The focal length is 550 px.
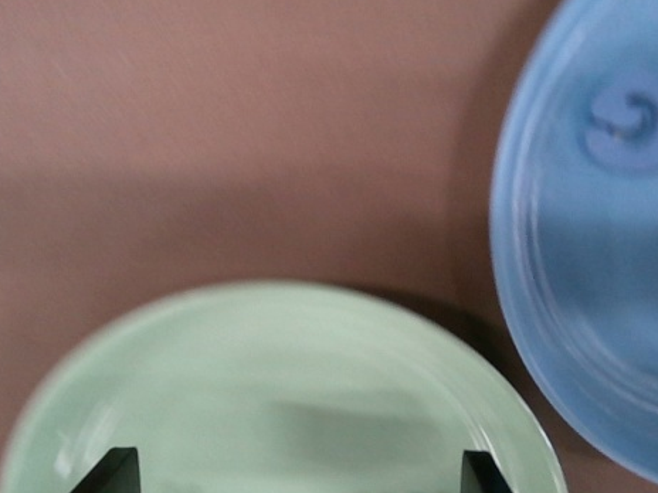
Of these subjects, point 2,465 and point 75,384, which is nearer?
point 75,384

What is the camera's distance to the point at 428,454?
0.651ft

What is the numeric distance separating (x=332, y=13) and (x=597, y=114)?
0.297 feet

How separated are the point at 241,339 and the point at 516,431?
9.8cm

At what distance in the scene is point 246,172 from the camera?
191 millimetres

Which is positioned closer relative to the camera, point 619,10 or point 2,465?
point 619,10

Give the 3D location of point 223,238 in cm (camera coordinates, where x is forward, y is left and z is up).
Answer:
(19.5, 3.7, 0.3)

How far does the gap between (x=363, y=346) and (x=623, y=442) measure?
0.300 ft

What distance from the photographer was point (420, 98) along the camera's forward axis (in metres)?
0.186

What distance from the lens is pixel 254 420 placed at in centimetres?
20.0

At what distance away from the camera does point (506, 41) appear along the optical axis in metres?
0.182

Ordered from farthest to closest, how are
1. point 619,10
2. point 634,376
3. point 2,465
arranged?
point 2,465, point 634,376, point 619,10

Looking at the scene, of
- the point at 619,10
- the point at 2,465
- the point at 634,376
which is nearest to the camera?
the point at 619,10

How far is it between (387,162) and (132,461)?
0.398 feet

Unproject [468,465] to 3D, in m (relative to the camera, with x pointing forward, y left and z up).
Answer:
(0.138, -0.036, -0.056)

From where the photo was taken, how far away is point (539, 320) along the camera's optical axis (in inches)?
7.00

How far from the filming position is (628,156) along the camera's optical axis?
0.572ft

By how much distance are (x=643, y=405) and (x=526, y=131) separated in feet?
0.349

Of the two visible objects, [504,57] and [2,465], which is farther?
[2,465]

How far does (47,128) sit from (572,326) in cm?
19.3

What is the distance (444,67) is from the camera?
18.4cm

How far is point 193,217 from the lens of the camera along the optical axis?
7.64 inches

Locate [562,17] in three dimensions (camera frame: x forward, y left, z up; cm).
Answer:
(15.3, -6.4, 6.3)
